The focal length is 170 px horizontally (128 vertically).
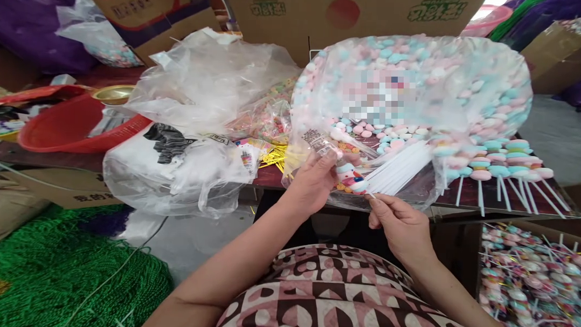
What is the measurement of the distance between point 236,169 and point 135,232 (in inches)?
44.11

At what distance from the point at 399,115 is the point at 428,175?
0.183 m

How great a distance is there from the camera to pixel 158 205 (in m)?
0.366

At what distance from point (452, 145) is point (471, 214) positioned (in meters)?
0.415

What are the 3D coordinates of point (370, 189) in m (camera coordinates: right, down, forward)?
(0.162, 0.068, 0.327)

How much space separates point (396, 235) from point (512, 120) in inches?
15.94

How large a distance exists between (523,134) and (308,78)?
0.548 metres

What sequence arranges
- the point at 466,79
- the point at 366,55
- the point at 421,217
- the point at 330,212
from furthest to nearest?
the point at 330,212
the point at 366,55
the point at 466,79
the point at 421,217

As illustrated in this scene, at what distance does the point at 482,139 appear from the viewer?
318 mm

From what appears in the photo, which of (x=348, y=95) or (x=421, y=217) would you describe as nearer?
(x=421, y=217)

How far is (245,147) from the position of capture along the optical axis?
43.1 centimetres

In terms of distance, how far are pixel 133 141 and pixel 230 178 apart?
0.272 meters

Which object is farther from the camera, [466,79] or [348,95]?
[348,95]

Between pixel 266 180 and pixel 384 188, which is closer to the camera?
pixel 384 188

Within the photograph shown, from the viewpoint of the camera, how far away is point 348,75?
41.0 cm

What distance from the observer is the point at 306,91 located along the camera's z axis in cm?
43.2

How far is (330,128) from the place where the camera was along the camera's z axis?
41.9cm

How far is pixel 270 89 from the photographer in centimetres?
49.2

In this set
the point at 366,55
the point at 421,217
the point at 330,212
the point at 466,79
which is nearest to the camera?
the point at 421,217

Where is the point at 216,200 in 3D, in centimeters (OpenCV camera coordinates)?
(-15.1, 10.2, 36.4)

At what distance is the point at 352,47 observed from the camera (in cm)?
37.8

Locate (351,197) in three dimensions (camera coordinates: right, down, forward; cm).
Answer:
(12.2, 9.0, 32.5)

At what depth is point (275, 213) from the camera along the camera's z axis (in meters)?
0.231
